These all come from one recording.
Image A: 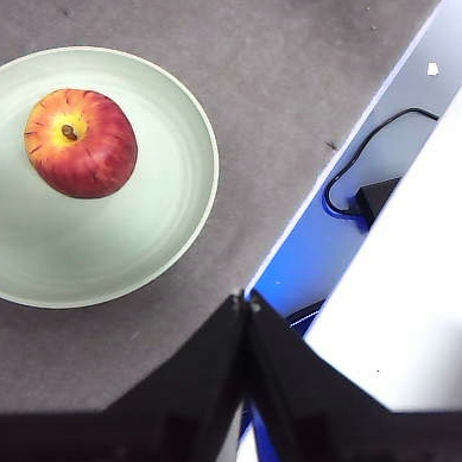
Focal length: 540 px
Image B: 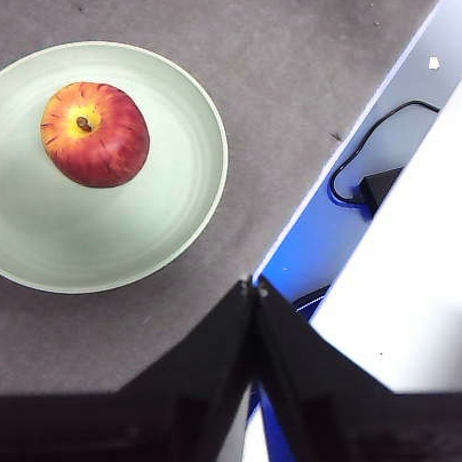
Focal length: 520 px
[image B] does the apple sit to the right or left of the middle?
Left.
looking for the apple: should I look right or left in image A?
Left.
